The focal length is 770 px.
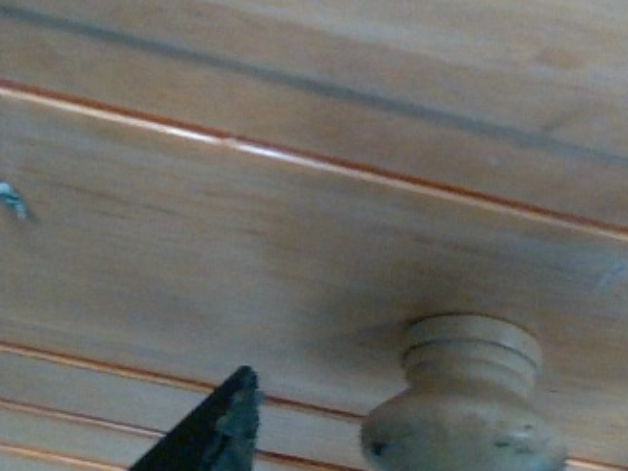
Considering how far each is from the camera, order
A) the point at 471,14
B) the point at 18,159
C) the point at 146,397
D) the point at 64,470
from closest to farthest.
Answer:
the point at 471,14
the point at 18,159
the point at 146,397
the point at 64,470

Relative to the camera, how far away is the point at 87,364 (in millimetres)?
126

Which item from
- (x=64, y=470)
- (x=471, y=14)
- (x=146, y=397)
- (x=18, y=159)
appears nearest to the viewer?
(x=471, y=14)

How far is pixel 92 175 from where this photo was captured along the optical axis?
0.251 feet

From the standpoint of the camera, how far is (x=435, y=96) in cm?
6.1

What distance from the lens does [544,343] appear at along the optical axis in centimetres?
9.2

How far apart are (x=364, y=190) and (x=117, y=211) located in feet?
0.09

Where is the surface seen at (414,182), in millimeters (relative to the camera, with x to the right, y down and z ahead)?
(9, -5, 70)

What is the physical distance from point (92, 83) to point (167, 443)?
3.7cm

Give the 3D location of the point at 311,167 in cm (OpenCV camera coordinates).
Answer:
(0.0, -0.6, 7.0)

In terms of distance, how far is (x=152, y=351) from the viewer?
116mm

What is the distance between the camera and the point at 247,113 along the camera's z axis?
66 millimetres

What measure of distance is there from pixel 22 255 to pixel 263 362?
36 mm

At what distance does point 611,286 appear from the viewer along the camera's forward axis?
3.09 inches

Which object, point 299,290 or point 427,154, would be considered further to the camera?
point 299,290

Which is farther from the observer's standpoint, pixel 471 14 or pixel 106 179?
pixel 106 179

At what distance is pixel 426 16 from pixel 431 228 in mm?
25

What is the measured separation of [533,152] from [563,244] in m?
0.01

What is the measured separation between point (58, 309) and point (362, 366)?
42 millimetres

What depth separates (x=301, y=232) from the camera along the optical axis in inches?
3.14

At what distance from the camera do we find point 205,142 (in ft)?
0.23

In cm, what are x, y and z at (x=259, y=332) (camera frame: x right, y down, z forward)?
(-0.7, 1.3, 10.3)

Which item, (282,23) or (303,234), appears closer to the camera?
(282,23)
